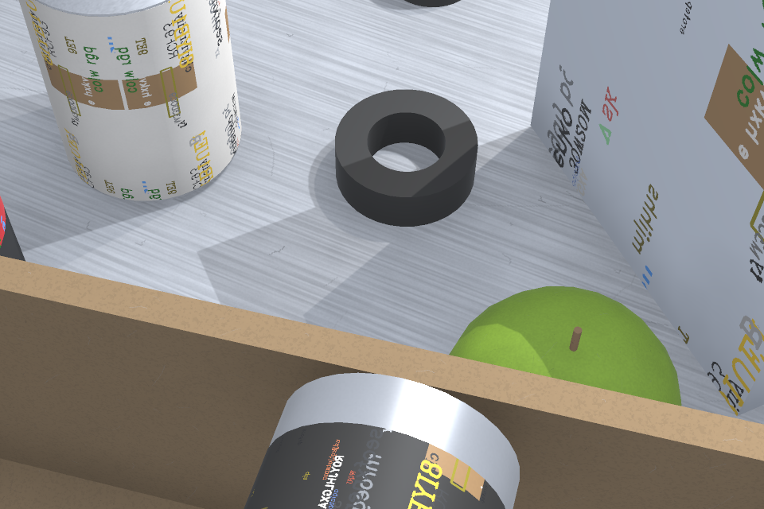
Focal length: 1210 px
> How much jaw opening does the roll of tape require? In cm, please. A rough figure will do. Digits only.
6
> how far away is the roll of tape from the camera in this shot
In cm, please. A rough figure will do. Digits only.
51
